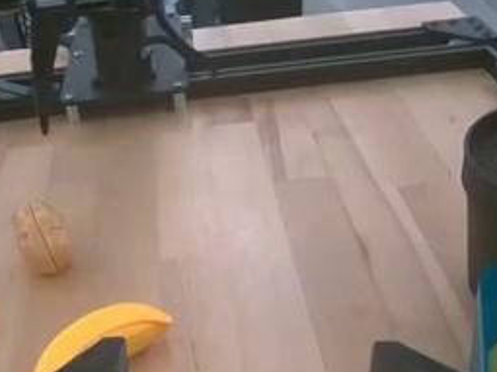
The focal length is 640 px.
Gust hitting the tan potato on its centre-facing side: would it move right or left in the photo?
left
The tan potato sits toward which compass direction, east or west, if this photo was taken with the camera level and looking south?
east
